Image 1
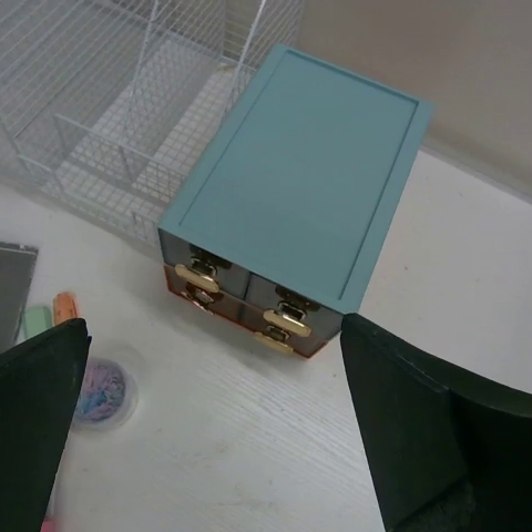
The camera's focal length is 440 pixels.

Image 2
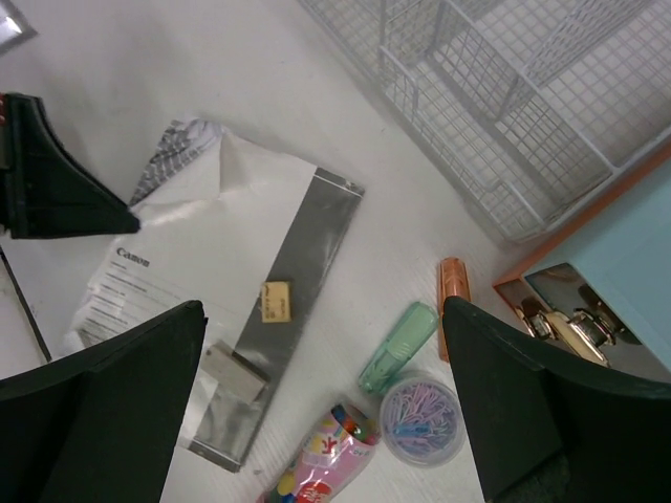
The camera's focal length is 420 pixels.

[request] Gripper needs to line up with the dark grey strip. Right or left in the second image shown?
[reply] left
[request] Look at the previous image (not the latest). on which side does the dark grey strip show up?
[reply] left
